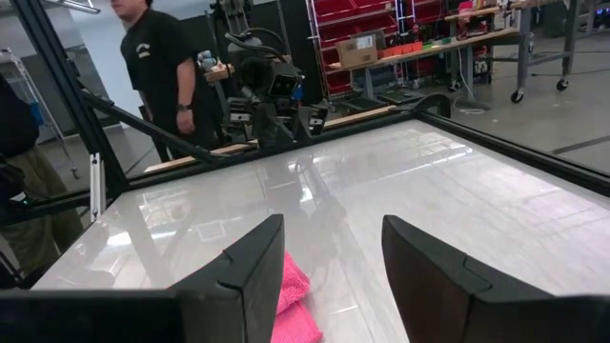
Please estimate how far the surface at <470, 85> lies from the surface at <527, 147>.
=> About 3.112 m apart.
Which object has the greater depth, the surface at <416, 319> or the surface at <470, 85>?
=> The surface at <470, 85> is further.
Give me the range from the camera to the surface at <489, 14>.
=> It's 3.073 m away.
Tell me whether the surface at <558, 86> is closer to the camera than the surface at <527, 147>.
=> No.
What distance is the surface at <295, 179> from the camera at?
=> Close to 0.558 m.
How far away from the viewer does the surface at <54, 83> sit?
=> That's 0.581 m.
